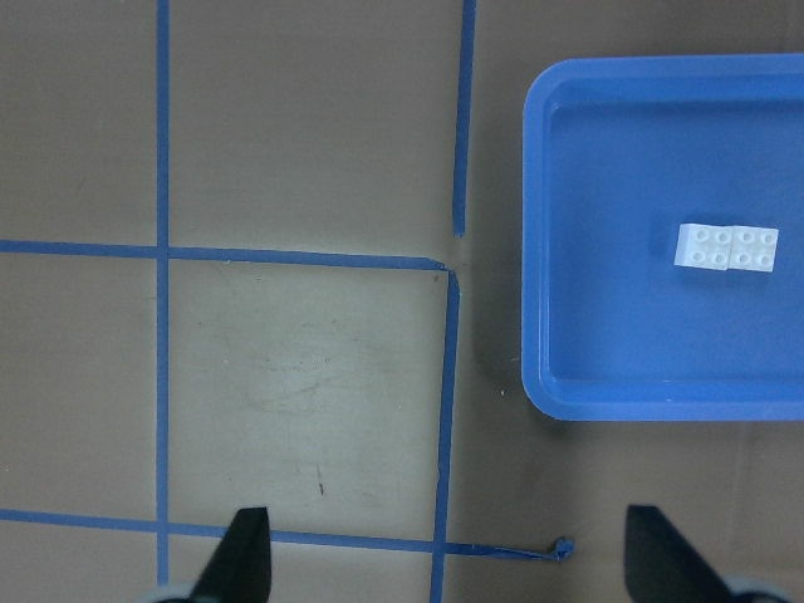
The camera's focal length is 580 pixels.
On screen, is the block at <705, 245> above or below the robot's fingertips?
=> Above
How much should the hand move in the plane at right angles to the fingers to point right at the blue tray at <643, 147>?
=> Right 16.9 centimeters, up 14.4 centimeters
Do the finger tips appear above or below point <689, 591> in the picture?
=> Above
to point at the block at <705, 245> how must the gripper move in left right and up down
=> Right 21.0 centimeters, up 6.9 centimeters
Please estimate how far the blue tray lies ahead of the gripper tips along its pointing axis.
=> 30.9 centimeters
